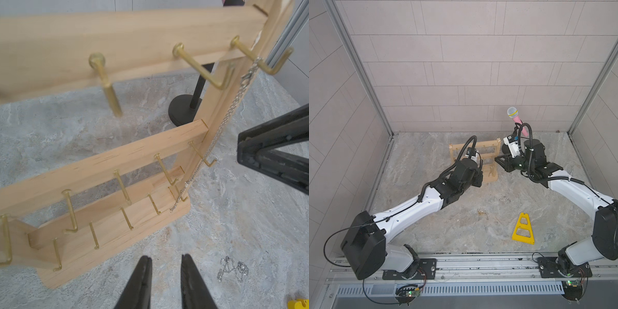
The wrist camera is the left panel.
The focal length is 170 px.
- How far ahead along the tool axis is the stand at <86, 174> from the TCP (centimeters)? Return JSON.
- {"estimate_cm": 5.2}
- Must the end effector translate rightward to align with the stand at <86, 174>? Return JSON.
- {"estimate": false}
